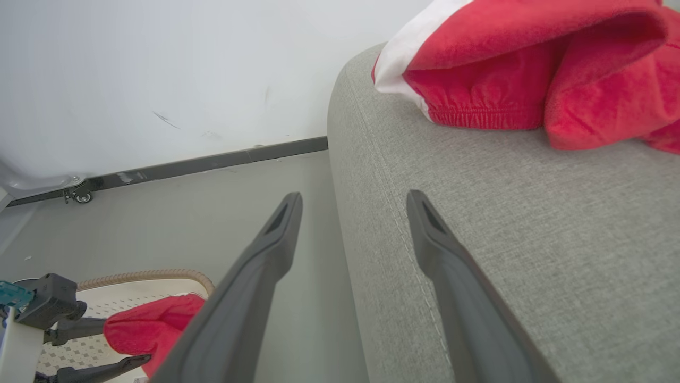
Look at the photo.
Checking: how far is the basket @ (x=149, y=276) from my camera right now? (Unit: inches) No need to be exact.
Looks like 15 inches.
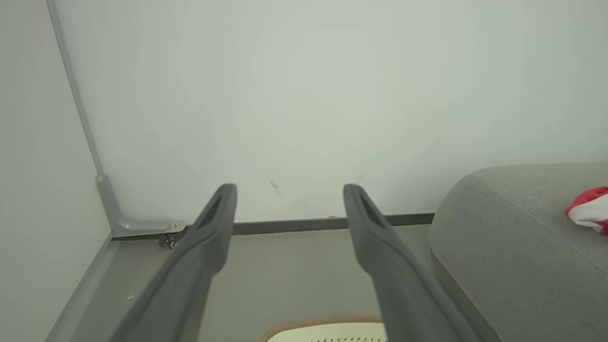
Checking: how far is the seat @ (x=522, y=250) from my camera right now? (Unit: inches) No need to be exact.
Looks like 19 inches.
